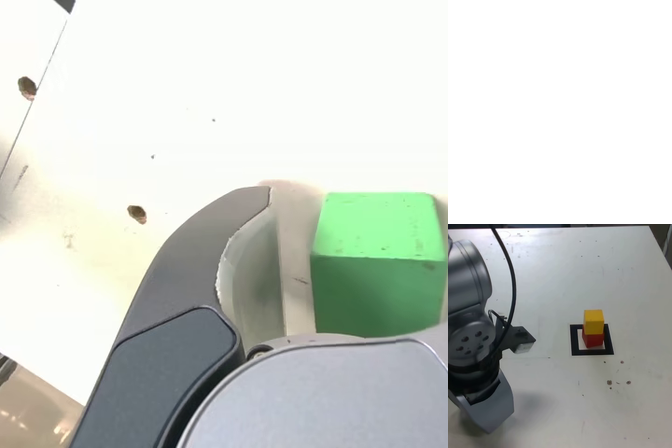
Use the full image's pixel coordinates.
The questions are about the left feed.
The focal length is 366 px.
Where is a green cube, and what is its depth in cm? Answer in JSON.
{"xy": [379, 261], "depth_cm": 10.6}
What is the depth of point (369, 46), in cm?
11.2
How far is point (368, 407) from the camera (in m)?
0.052
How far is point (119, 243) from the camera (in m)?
0.188
